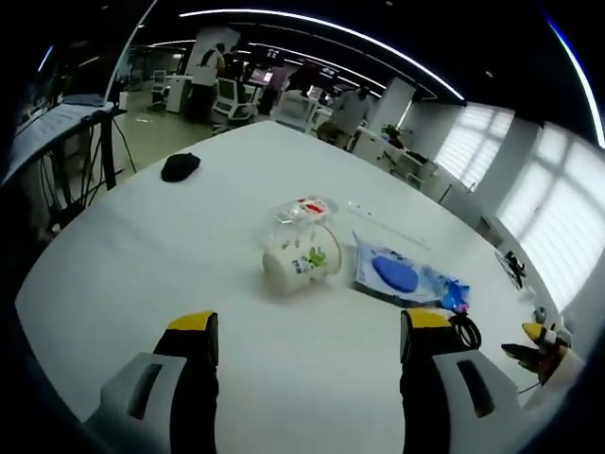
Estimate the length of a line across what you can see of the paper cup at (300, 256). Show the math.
Physical size ≈ 5.7 cm
Opposite edges: (292, 238), (312, 282)
Size in the image = sqrt((312 - 292)^2 + (282 - 238)^2) = 48 px
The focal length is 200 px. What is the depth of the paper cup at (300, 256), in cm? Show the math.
Distance from the camera = focal length * physical size / size in the image = 200 * 5.7 / 48 = 23.8 cm
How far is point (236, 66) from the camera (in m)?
2.111
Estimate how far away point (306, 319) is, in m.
0.224
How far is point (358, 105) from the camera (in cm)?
231.2
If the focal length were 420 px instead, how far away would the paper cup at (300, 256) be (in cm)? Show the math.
Distance from the camera = focal length * physical size / size in the image = 420 * 5.7 / 48 = 49.9 cm
